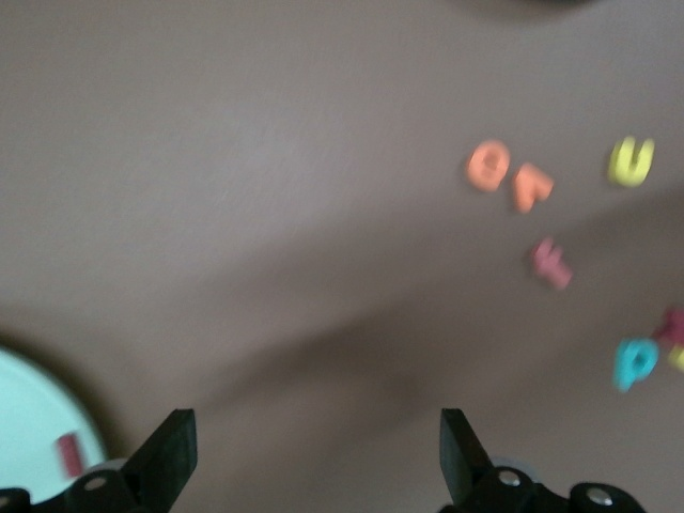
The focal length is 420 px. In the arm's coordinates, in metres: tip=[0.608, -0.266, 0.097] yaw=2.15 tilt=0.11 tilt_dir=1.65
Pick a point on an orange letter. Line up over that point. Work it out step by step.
Orange letter: pixel (487, 165)
Spot straight below the gripper: (314, 335)
Offset right in the image ≈ 0.112 m
Offset up in the image ≈ 0.107 m
Image right, in the arm's axes = (cos(yaw), sin(yaw)) = (cos(2.15), sin(2.15)) = (-0.547, 0.837)
Image up, in the arm's axes = (-sin(yaw), cos(yaw)) = (-0.837, -0.547)
Move = offset right × image right + offset up × image up = 0.112 × (-0.547, 0.837) + 0.107 × (-0.837, -0.547) = (-0.151, 0.035) m
Target = tip + move = (0.608, -0.266) + (-0.151, 0.035) = (0.457, -0.231) m
Distance to move = √((-0.151)² + 0.035²) = 0.155 m
Lined up before moving (within 0.02 m)? 0.155 ≥ 0.02, so no
